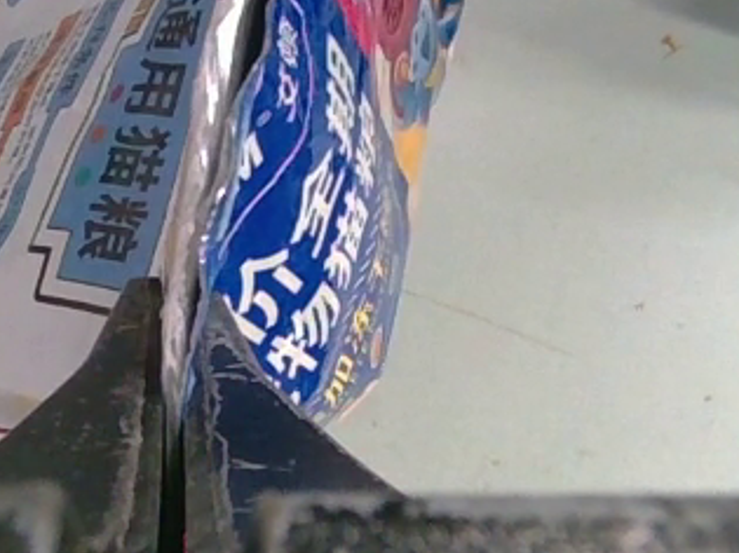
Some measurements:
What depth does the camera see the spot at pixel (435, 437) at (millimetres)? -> The spot at pixel (435, 437) sits about 417 millimetres away.
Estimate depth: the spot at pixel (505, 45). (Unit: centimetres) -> Maybe 45.7 centimetres.
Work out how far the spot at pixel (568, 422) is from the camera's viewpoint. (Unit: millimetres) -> 431 millimetres from the camera.
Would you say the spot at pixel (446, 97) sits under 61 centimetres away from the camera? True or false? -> True
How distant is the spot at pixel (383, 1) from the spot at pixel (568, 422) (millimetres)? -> ~244 millimetres
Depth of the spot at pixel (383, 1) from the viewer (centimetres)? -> 23.3 centimetres or so.
